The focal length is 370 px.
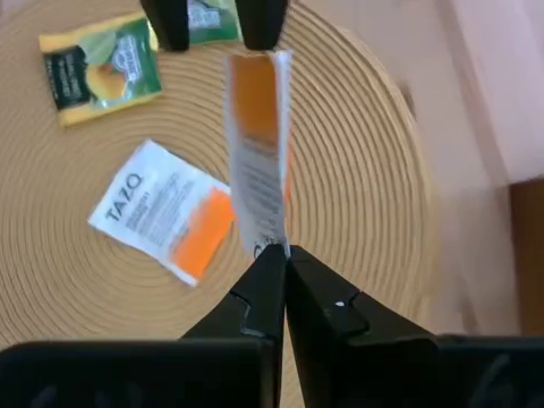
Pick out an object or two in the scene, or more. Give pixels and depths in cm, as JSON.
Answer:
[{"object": "orange sachet", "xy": [257, 135], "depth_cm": 10.4}]

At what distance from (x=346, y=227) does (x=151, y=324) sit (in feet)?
0.453

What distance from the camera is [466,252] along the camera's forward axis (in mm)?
235

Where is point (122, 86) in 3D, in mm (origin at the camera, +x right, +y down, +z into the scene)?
(-100, -79, 241)

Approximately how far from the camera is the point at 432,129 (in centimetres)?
24.2

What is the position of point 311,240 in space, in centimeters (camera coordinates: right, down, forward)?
(2.4, 2.3, 23.5)

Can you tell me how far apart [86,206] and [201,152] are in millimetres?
84

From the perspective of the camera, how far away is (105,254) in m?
0.235

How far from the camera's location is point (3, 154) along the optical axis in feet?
0.789

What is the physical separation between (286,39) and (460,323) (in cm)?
21.3

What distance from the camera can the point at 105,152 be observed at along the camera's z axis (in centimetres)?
24.0

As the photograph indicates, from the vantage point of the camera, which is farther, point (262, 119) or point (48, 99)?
point (48, 99)

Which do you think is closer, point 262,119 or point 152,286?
point 262,119

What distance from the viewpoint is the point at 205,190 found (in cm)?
23.6

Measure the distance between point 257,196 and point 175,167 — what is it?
13.8 cm

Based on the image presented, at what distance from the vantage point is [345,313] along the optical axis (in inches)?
2.66

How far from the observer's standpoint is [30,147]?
241 millimetres
